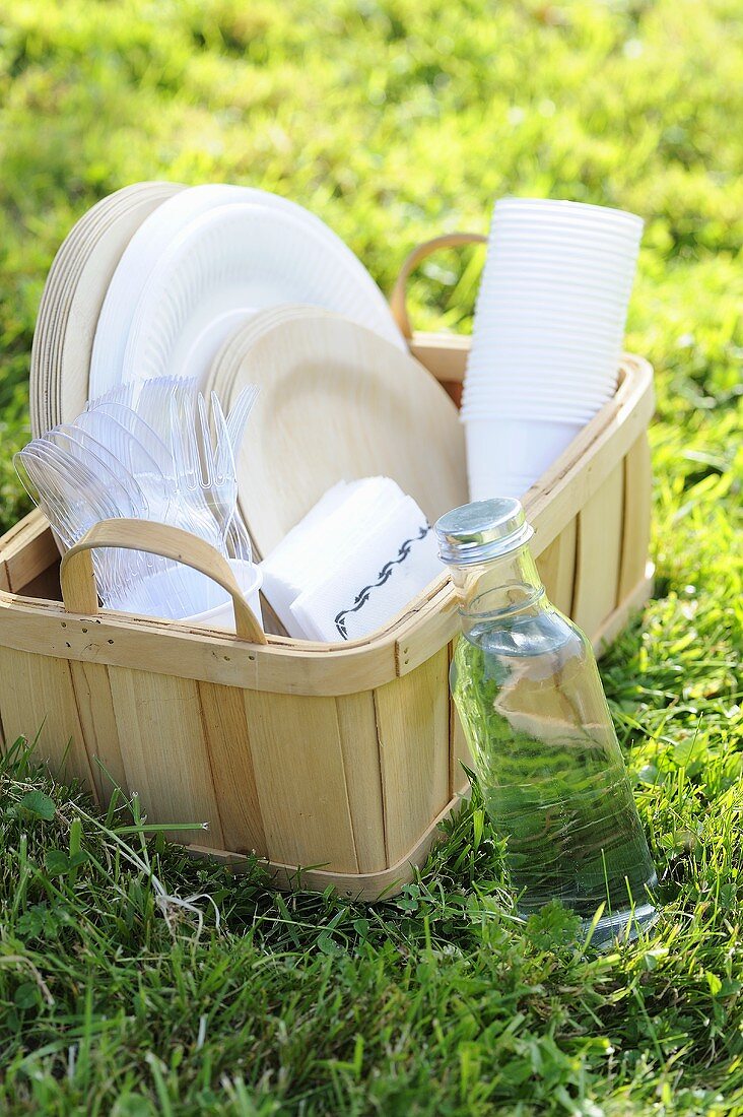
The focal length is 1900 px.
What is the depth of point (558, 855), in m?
0.922
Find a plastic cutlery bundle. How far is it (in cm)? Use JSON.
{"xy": [153, 484], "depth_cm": 94.9}
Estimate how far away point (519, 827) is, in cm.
92.0
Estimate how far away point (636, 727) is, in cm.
109.3
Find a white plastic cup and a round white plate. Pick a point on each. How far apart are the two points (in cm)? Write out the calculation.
White plastic cup: at (191, 595), depth ≈ 96.9 cm
Round white plate: at (174, 231), depth ≈ 103.3 cm
Offset in the image plane ≈ 19.8 cm
Depth offset = 103.3 - 96.9 = 6.4 cm
Total distance = √(offset in the image plane² + depth offset²) = √(19.8² + 6.4²) = 20.8 cm
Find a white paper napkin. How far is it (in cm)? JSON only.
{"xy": [323, 540], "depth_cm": 102.1}
